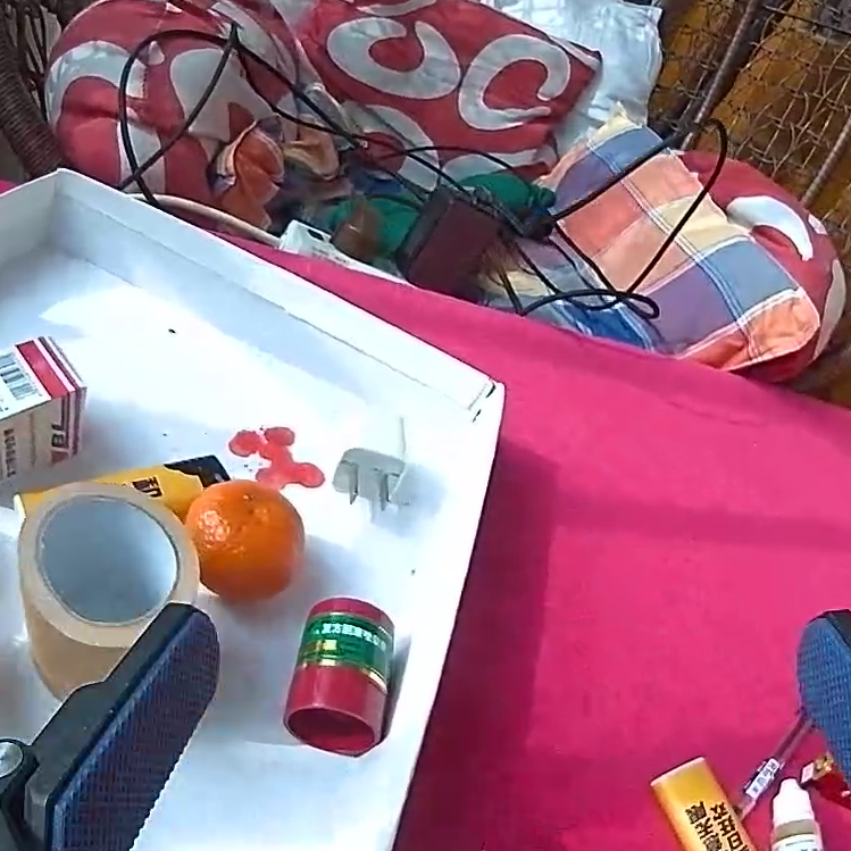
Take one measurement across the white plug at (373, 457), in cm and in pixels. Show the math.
Real size ≈ 3.4 cm
Edge pixels: (363, 495), (386, 414)
Apparent size = √((386 - 363)² + (495 - 414)²) = 84 px
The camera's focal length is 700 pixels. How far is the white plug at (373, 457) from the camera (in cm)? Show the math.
Depth = focal length · real size / apparent size = 700 · 3.4 / 84 = 28.3 cm
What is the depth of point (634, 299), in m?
0.579
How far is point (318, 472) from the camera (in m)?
0.277
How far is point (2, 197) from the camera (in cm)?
24.3
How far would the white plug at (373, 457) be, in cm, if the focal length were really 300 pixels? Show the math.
Depth = focal length · real size / apparent size = 300 · 3.4 / 84 = 12.1 cm
